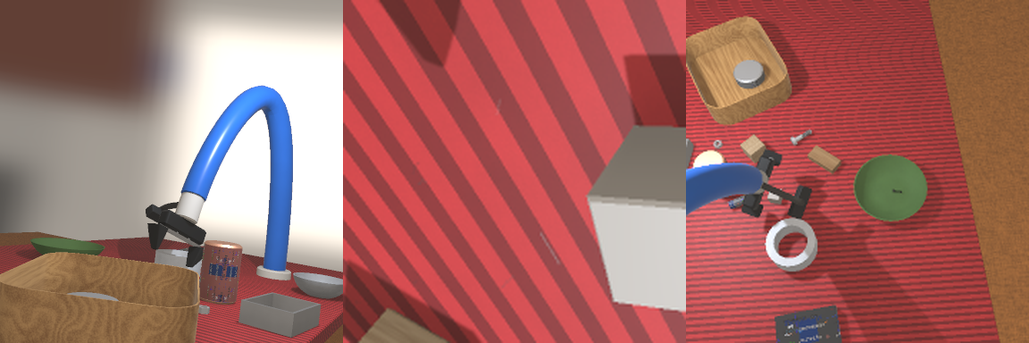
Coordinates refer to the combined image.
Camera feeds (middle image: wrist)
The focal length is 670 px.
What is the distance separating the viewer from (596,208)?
130mm

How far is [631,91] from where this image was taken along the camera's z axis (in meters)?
0.146

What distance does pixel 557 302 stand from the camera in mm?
199

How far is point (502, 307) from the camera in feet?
0.700

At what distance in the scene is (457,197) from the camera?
19.3 centimetres

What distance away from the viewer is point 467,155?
0.181 m

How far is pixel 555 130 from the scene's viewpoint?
6.40 inches
